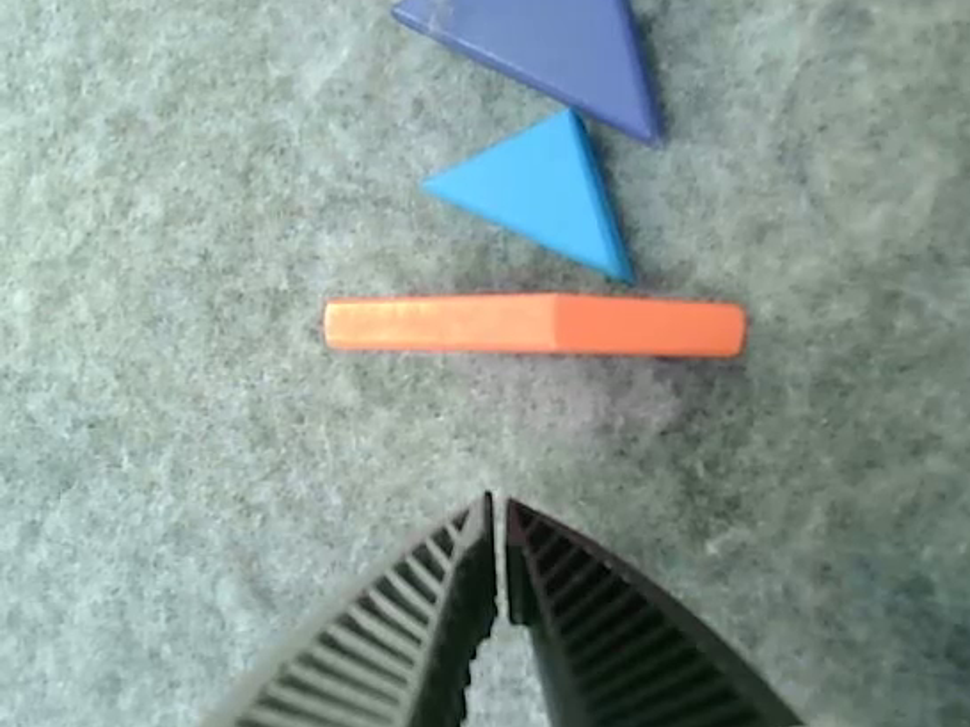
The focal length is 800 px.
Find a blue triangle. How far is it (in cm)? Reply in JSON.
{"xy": [532, 192], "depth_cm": 14.0}
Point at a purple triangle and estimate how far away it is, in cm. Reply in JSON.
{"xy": [532, 38], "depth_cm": 14.2}
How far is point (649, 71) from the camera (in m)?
0.142
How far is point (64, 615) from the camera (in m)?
0.191
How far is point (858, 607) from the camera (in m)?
0.138
